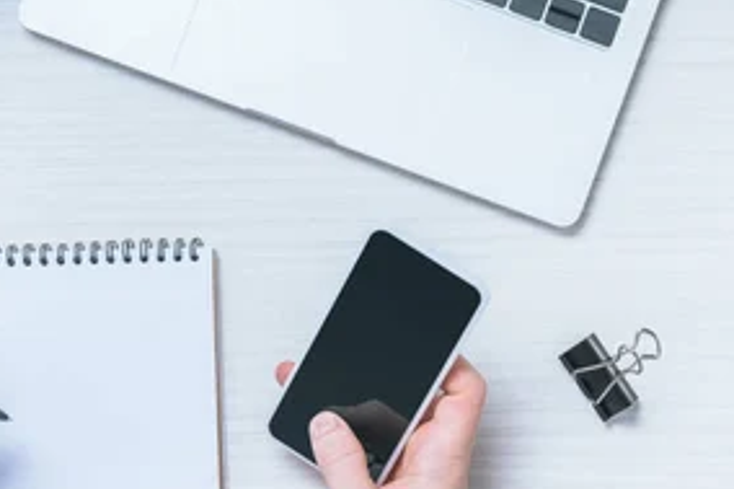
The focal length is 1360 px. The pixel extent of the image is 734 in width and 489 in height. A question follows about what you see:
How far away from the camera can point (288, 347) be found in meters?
0.88

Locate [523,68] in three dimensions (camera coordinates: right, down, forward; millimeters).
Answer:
(97, -109, 842)

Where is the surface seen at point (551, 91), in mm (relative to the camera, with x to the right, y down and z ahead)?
(115, -95, 843)

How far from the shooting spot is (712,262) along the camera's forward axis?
33.9 inches

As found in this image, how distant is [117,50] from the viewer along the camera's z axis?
0.87 metres

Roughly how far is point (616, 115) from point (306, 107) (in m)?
0.19

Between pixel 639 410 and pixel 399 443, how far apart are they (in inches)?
6.1

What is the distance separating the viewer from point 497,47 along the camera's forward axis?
0.84 m

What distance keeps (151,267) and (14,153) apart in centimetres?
12

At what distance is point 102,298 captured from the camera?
874 millimetres

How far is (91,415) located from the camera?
872 mm

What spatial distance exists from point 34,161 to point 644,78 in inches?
15.7

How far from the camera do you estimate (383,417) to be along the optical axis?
0.85 metres

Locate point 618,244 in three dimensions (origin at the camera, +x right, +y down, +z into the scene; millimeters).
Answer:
(161, 0, 863)

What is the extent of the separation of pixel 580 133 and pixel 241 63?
22 cm

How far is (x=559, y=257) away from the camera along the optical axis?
0.86m

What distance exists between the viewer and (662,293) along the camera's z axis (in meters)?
0.86

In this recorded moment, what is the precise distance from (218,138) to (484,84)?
176 mm
